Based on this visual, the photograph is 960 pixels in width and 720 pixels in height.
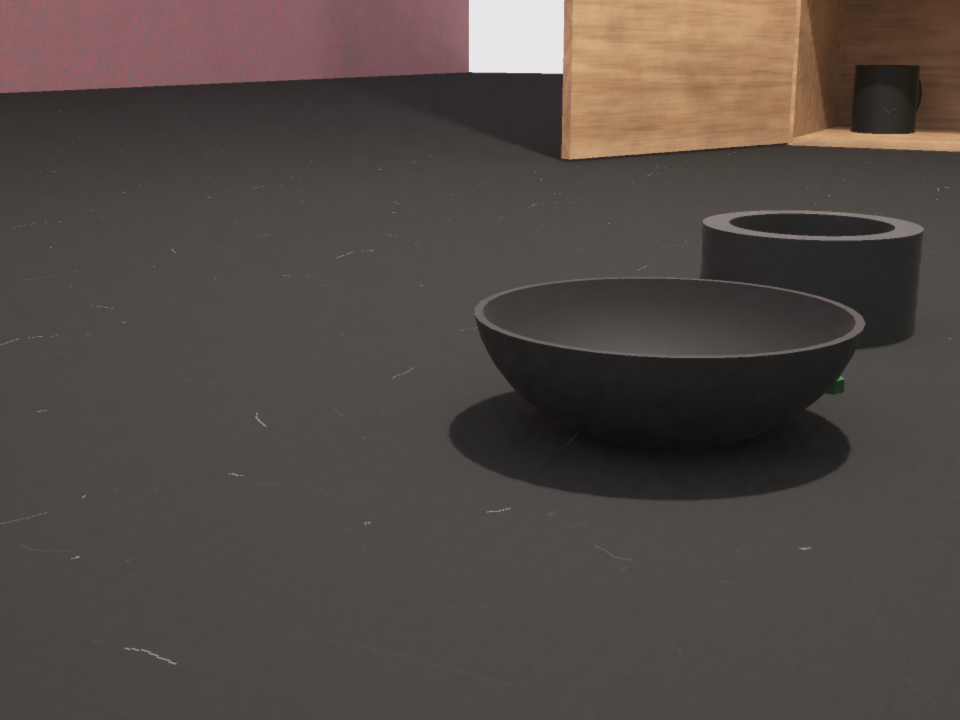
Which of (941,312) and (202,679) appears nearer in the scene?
(202,679)

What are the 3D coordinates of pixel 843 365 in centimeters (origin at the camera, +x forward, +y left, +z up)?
(40.8, -11.7, -0.2)

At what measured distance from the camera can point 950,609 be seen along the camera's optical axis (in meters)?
0.304

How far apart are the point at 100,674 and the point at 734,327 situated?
29.2 cm

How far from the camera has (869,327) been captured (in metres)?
0.562

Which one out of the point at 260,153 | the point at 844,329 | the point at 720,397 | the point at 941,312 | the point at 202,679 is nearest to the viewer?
the point at 202,679

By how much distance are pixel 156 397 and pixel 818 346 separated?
0.246m

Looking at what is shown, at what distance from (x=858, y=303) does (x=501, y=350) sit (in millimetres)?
217

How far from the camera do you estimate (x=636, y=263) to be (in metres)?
0.774

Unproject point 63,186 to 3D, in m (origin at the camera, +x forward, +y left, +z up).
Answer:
(1.173, 0.385, 0.160)

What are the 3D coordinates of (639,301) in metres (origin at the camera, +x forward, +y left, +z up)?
(0.500, -0.063, 0.023)

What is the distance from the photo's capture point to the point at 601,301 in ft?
1.633

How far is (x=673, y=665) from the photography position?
0.906 feet

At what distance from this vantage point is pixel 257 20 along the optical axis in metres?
4.089

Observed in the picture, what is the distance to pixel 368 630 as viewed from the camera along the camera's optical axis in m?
0.292

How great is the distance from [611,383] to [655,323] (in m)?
0.119

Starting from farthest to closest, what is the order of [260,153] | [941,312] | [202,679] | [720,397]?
1. [260,153]
2. [941,312]
3. [720,397]
4. [202,679]

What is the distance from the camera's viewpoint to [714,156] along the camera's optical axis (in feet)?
4.886

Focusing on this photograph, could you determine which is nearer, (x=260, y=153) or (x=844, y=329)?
(x=844, y=329)

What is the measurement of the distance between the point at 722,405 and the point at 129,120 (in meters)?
1.914

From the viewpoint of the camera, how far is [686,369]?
1.235ft

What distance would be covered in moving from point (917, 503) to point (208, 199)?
813 mm
